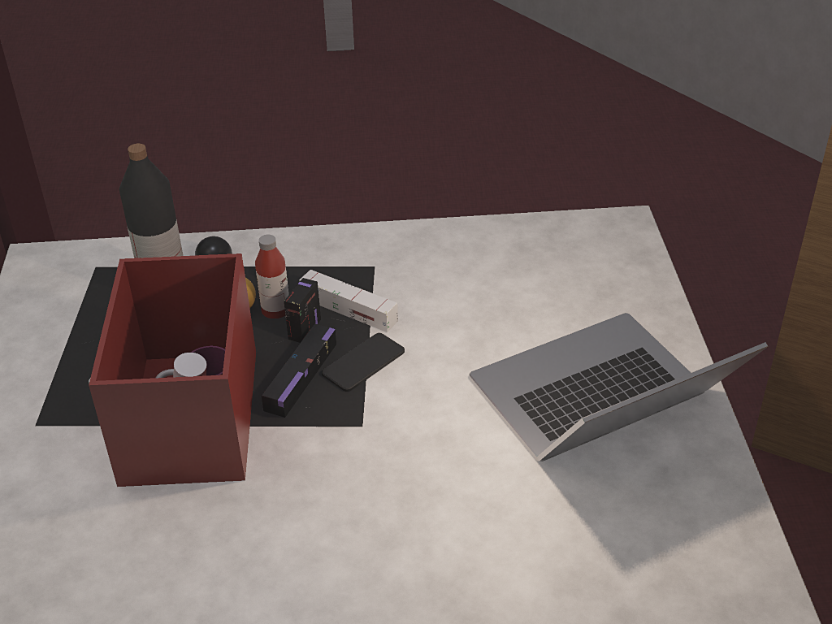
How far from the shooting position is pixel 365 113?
4094 millimetres

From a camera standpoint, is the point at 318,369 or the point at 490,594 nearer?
the point at 490,594

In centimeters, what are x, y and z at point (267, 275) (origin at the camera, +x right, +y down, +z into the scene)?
(-26.3, -6.4, 202.7)

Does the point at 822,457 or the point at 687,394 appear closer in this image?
the point at 687,394

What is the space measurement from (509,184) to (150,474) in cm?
219.4

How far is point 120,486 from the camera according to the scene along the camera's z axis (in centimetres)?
178.6

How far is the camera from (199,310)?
1942 mm

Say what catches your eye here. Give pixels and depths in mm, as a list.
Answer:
- laptop (591, 384): 1928 mm
- bottle (149, 208): 1993 mm

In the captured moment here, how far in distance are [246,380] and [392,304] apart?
321 millimetres

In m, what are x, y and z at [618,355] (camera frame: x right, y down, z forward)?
(0.352, 0.076, 1.983)

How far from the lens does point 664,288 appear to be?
7.018ft

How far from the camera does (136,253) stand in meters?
2.071

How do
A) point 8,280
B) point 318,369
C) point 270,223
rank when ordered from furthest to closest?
point 270,223, point 8,280, point 318,369

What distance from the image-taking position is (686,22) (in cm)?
400.5

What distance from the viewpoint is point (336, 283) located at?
209.4 cm

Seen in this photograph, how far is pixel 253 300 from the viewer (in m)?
2.087

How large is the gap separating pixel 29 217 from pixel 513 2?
230.5 cm

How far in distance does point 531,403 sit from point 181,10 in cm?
340.4
